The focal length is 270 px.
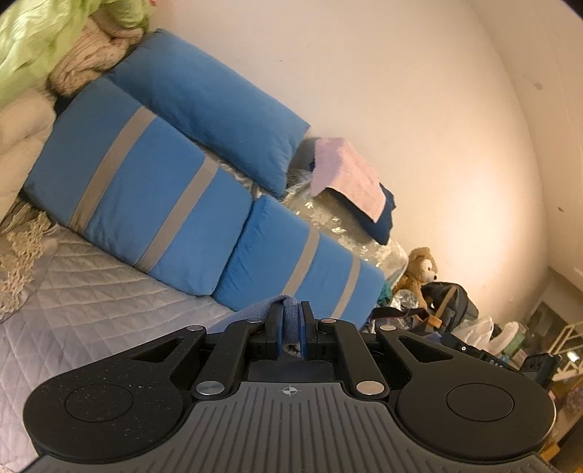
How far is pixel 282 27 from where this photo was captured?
2.454 ft

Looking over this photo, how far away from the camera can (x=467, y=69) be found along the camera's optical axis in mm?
1007

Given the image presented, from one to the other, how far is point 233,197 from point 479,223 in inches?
66.53

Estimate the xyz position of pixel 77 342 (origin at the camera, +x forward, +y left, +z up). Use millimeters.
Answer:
(334, 352, -159)

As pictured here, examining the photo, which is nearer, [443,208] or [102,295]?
[102,295]

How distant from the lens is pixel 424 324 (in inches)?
40.80

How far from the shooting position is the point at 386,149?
109.1cm

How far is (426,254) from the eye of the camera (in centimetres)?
125.3

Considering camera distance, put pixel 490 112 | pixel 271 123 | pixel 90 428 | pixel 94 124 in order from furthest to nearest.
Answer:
pixel 490 112, pixel 271 123, pixel 94 124, pixel 90 428

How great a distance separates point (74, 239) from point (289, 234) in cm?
58.1

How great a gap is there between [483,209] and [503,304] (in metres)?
1.68

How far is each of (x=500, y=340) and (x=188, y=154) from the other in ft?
8.35

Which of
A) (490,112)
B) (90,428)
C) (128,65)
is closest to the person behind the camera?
(90,428)

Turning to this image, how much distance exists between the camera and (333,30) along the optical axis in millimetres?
793

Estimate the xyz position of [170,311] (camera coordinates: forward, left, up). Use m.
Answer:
(0.580, 0.273, -0.151)

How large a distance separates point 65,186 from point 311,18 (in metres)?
0.98

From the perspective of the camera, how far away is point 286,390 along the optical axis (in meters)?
0.06

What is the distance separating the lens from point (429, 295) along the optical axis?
4.755 ft

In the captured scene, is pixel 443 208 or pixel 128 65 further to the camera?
pixel 443 208

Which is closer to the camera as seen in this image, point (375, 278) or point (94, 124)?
point (94, 124)

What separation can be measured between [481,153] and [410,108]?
2.202ft

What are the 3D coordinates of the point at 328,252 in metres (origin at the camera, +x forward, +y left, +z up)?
(0.865, -0.129, -0.018)

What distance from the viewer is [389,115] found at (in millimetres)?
1022
